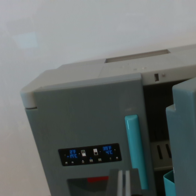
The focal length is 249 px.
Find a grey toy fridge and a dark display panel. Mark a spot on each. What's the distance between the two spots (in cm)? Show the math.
Grey toy fridge: pixel (114, 77), depth: about 31.5 cm
Dark display panel: pixel (90, 154), depth: about 32.7 cm
Gap across the image: about 10.4 cm
Depth gap = 32.7 - 31.5 = 1.2 cm
Total distance = sqrt(gap across the image^2 + depth gap^2) = sqrt(10.4^2 + 1.2^2) = 10.5 cm
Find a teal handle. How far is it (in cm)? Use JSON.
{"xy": [135, 151], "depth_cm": 31.2}
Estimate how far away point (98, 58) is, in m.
0.501
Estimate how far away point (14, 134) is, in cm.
54.6
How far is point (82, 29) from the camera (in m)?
0.483
